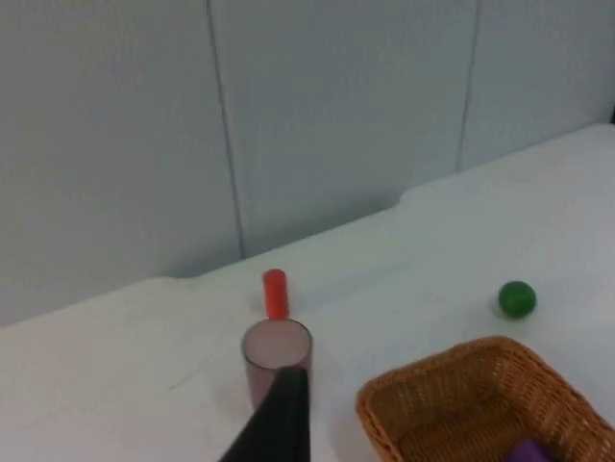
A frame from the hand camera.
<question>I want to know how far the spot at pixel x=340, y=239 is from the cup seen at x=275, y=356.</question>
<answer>13.6 inches</answer>
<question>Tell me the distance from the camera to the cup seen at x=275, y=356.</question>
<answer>22.4 inches</answer>
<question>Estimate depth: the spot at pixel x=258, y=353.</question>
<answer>22.6 inches</answer>
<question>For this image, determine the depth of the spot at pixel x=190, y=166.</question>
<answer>30.5 inches</answer>
